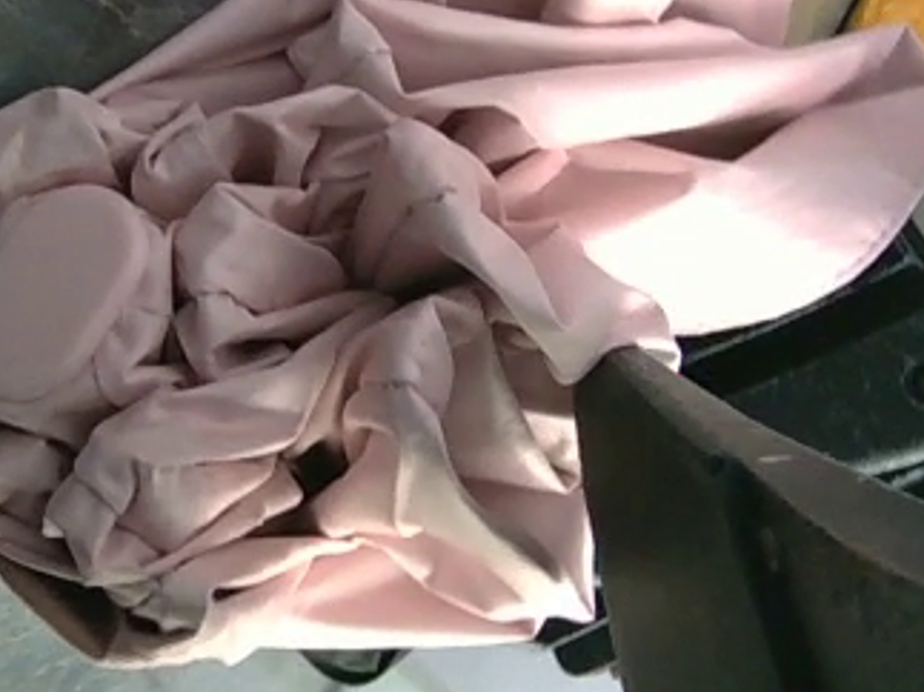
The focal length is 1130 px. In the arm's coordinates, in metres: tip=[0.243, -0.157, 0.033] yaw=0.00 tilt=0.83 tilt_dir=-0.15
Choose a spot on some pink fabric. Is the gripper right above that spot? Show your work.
Pink fabric: at (290, 281)
Going straight down, the gripper lands at: (141, 246)
Gap right in the image ≈ -0.004 m
Gap up in the image ≈ 0.033 m (measured parallel to the ground, though from here the point appears below the landing spot)
Image right, in the arm's axes = (cos(yaw), sin(yaw)) = (cos(0.00), sin(0.00)) = (1.000, 0.000)
Image up, in the arm's axes = (-sin(yaw), cos(yaw)) = (0.000, 1.000)
Move = gap right × image right + gap up × image up = -0.004 × (1.000, 0.000) + 0.033 × (0.000, 1.000) = (-0.004, 0.033) m
New position = tip + move = (0.243, -0.157) + (-0.004, 0.033) = (0.239, -0.124) m
Distance to move = √((-0.004)² + 0.033²) = 0.033 m
Lined up (within 0.02 m)? 0.033 ≥ 0.02, so no
